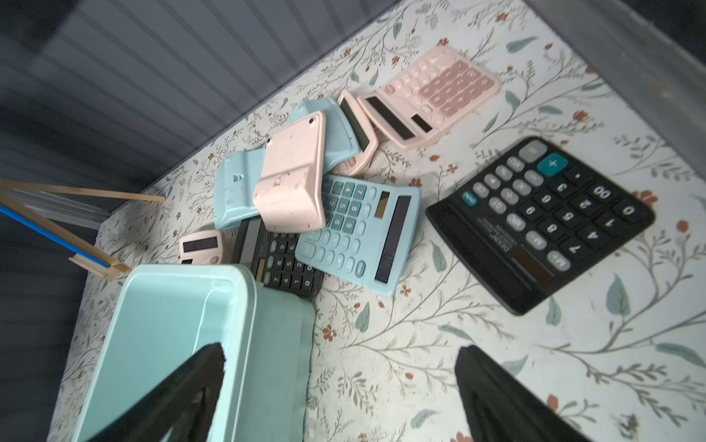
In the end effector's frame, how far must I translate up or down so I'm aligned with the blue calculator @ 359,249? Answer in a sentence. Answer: Shift 3.1 in down.
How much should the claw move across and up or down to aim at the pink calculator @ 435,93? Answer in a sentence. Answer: Shift it 4.7 in right and 3.1 in up.
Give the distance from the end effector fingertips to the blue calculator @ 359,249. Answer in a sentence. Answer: Distance is 8.2 in.
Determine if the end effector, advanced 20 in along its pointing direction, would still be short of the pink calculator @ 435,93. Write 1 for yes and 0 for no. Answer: 0
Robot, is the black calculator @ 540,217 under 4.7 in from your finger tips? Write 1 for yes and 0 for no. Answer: 0
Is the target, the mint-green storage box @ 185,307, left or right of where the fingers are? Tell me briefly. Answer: Left, I think.
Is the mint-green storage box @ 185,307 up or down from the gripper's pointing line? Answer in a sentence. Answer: The gripper should go down.
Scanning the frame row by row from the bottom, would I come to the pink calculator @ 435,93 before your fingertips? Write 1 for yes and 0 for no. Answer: 0.
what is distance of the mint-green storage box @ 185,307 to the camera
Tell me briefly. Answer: Approximately 13.8 in.
